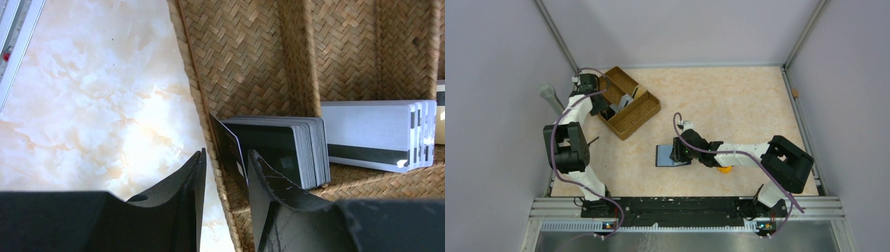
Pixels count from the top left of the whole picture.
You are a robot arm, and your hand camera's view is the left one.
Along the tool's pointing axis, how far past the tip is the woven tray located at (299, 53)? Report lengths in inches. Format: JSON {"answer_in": 2.8}
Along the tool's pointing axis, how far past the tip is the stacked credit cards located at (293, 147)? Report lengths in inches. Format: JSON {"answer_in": 0.5}
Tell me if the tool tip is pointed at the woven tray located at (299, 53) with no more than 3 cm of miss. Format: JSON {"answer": false}
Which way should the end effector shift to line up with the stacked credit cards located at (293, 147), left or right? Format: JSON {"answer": "right"}
